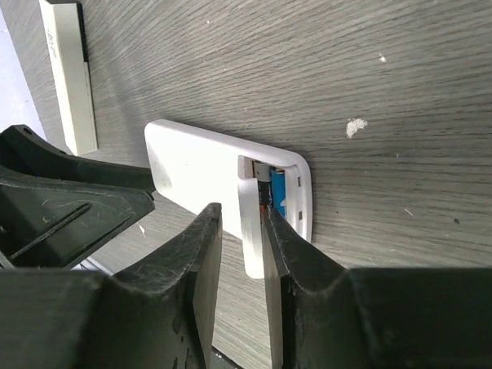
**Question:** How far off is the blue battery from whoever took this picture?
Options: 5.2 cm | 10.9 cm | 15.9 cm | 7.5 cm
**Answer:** 15.9 cm

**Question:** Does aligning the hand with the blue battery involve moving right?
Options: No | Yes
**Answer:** Yes

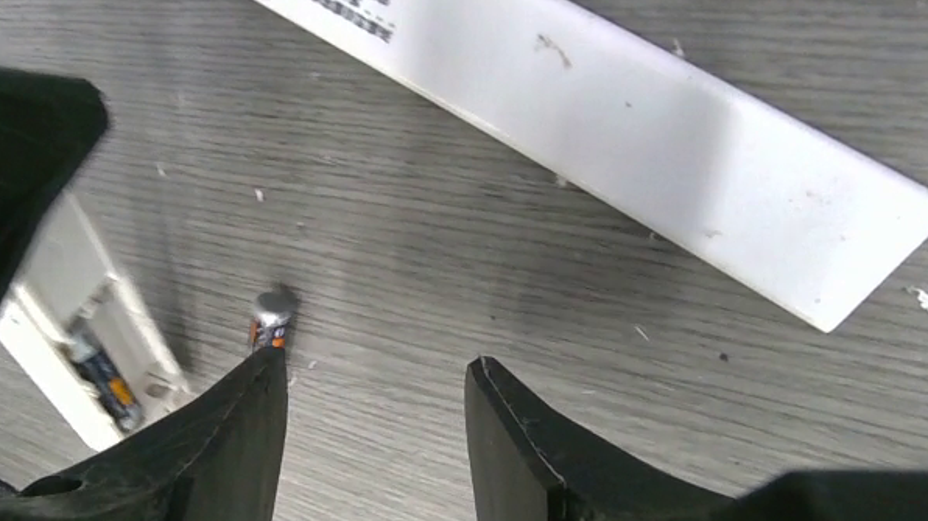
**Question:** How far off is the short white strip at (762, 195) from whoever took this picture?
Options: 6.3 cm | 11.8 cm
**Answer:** 11.8 cm

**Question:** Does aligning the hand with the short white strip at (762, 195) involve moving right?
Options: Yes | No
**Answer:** Yes

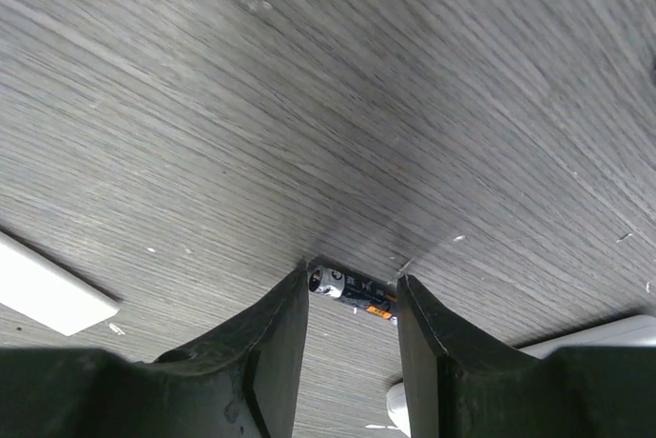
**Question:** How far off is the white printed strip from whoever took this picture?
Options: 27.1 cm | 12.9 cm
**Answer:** 12.9 cm

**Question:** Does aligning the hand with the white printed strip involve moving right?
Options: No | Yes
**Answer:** No

